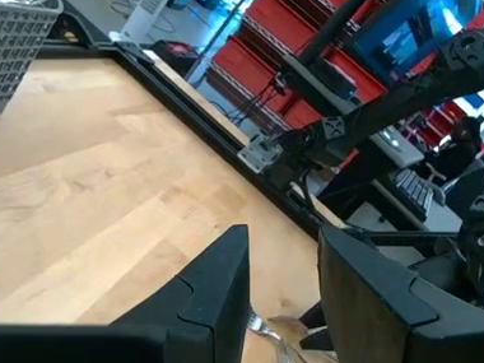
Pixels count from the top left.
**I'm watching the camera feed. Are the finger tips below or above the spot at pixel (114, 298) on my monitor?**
above

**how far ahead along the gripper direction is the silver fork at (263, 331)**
about 265 millimetres

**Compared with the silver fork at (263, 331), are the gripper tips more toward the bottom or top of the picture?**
top

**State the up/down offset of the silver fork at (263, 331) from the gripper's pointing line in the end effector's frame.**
256 millimetres down

